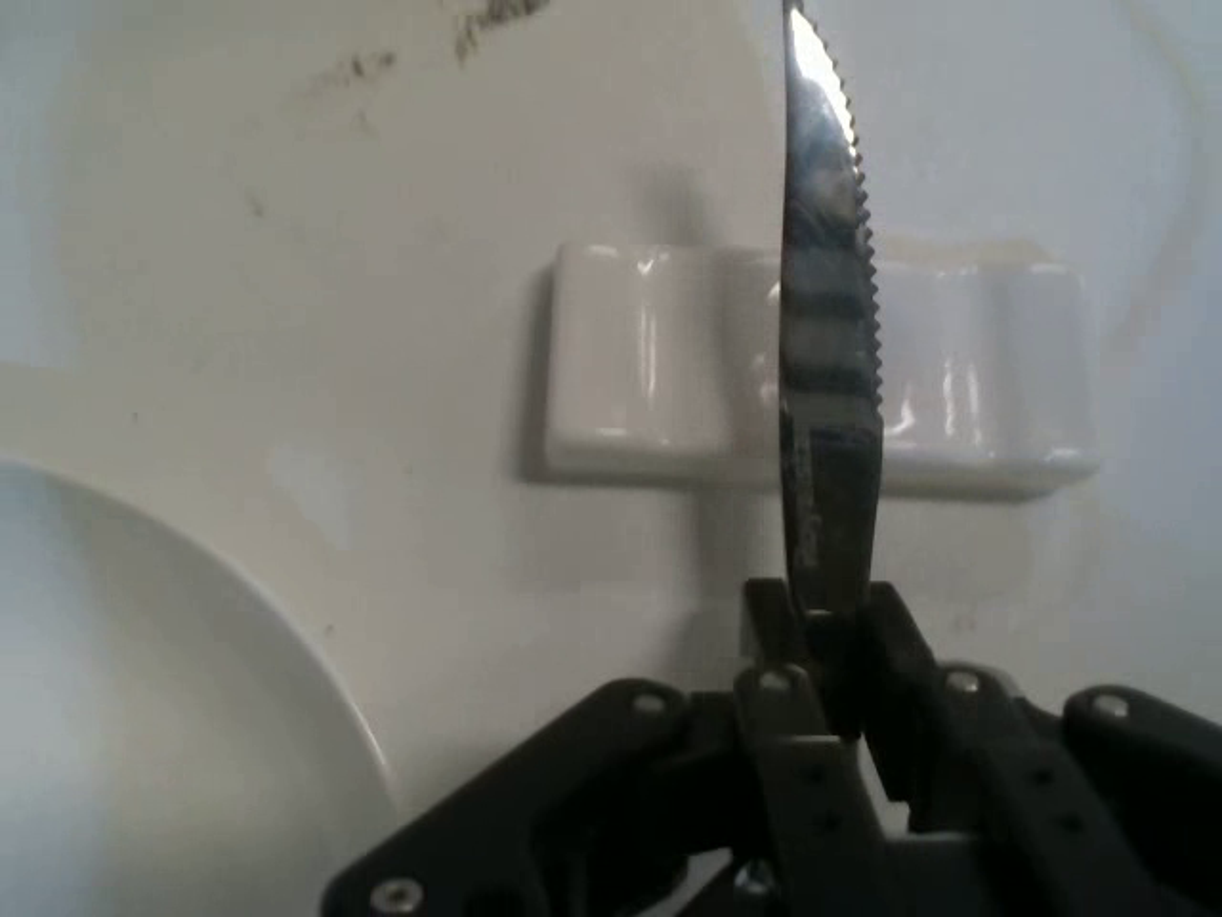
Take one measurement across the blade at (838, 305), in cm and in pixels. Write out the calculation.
Actual span ~ 1.3 cm
Opposite edges: (782, 307), (876, 305)
Apparent span = sqrt((876 - 782)**2 + (307 - 305)**2) = 94 px
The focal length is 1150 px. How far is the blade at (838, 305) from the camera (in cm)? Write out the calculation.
Distance = focal length * actual span / apparent span = 1150 * 1.3 / 94 = 15.9 cm
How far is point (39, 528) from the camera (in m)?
0.188
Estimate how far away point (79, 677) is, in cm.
19.5
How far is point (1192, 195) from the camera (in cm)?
24.2
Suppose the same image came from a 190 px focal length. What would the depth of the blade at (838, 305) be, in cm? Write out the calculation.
Distance = focal length * actual span / apparent span = 190 * 1.3 / 94 = 2.6 cm
